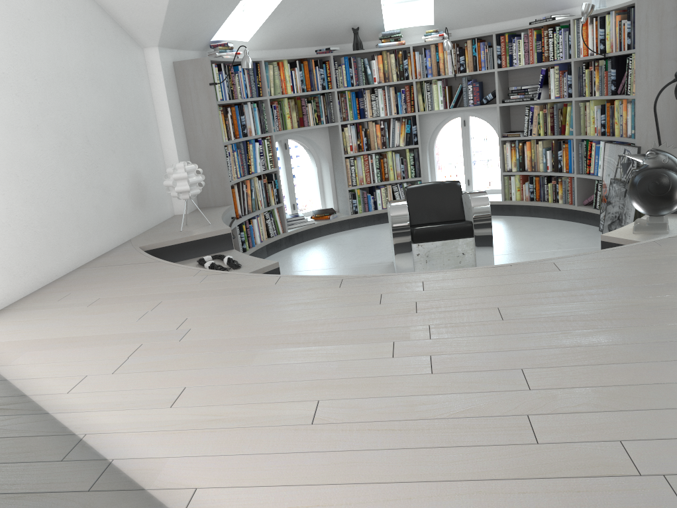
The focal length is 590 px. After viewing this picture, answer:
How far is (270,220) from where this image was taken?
6369mm

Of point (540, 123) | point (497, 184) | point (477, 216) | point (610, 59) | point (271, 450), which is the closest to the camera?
point (271, 450)

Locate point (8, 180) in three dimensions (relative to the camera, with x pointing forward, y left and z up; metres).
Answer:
(3.24, 1.82, 0.41)

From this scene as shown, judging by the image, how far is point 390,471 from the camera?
1412mm

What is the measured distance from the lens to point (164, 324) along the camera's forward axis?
8.47ft

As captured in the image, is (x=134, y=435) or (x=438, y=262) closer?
(x=134, y=435)

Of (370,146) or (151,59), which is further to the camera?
(370,146)

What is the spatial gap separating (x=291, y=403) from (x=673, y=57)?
15.4 feet

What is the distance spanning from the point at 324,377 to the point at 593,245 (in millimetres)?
4152

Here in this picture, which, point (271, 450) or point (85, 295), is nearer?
point (271, 450)

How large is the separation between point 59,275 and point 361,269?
2.65 meters

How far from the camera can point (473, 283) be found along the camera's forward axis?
8.62 ft

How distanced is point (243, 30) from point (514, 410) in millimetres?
5500

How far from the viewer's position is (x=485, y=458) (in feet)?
4.64

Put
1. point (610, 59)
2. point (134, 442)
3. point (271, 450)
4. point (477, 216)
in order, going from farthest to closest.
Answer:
1. point (610, 59)
2. point (477, 216)
3. point (134, 442)
4. point (271, 450)

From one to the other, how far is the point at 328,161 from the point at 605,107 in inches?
123

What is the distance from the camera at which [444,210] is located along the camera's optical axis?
5.23m

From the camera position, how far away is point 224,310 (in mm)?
2665

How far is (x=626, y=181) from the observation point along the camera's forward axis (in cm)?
519

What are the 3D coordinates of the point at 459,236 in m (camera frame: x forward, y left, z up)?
(4.85, -1.00, 0.14)

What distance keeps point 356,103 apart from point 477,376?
549 cm

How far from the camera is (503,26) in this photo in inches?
259

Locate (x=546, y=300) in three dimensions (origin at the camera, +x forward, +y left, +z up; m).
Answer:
(2.33, -0.82, -0.18)
